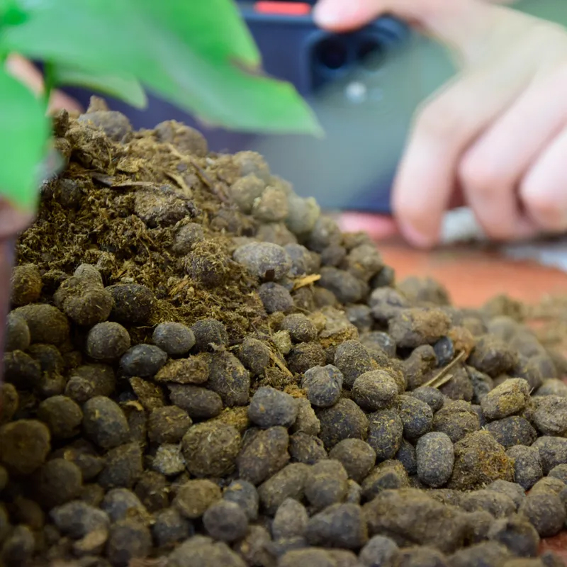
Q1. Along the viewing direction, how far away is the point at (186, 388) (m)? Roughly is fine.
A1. 0.24m

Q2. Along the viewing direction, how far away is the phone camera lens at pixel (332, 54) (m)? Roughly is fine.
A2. 0.40m

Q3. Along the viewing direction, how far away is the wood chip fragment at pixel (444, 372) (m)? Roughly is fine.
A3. 0.28m

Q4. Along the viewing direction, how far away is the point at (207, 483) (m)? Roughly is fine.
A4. 0.23m

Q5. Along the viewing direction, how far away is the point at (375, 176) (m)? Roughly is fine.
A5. 0.44m

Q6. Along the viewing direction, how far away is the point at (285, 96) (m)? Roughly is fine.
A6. 0.20m

